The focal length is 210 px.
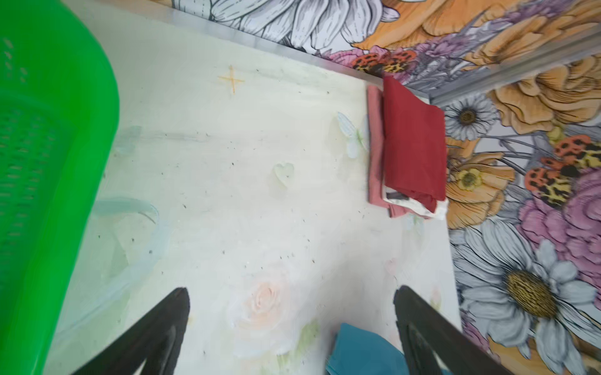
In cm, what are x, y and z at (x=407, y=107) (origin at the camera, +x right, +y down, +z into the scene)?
(22.8, -13.6, 41.9)

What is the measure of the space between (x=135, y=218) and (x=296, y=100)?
0.836ft

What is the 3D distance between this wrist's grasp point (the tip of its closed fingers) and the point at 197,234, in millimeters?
176

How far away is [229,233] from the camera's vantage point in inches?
10.01

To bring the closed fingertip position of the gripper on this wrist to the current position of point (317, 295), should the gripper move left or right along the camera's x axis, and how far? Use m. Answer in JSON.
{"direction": "right", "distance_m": 0.037}

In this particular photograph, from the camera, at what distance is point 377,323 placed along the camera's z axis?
38.3 centimetres

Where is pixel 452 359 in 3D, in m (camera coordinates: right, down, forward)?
(0.049, 0.052, 0.065)

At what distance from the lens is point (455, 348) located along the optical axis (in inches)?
2.53

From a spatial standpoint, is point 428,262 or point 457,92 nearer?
point 428,262

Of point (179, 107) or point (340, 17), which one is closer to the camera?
point (179, 107)

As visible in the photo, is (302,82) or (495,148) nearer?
(302,82)

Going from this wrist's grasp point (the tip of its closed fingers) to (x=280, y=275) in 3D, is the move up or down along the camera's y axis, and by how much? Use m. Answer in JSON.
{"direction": "down", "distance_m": 0.069}

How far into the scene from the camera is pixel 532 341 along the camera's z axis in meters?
0.527

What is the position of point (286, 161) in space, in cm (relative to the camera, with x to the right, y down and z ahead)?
(-1.0, -2.7, 31.0)

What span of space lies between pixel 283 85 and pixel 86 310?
323 millimetres

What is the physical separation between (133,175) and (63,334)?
132 millimetres

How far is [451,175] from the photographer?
64.6 centimetres

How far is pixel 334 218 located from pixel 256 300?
166 mm

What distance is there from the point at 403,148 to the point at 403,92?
0.383ft

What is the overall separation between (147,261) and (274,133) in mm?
205

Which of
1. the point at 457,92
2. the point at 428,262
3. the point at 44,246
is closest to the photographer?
the point at 44,246

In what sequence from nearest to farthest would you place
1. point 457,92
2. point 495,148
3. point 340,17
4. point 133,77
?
point 133,77 < point 340,17 < point 495,148 < point 457,92

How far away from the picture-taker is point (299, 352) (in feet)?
0.950

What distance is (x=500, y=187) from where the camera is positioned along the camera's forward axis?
557mm

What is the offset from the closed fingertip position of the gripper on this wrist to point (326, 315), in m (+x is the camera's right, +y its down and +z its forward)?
(0.051, 0.141, 0.227)

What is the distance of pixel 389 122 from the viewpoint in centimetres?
39.4

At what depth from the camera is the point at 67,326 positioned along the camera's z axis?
0.570 ft
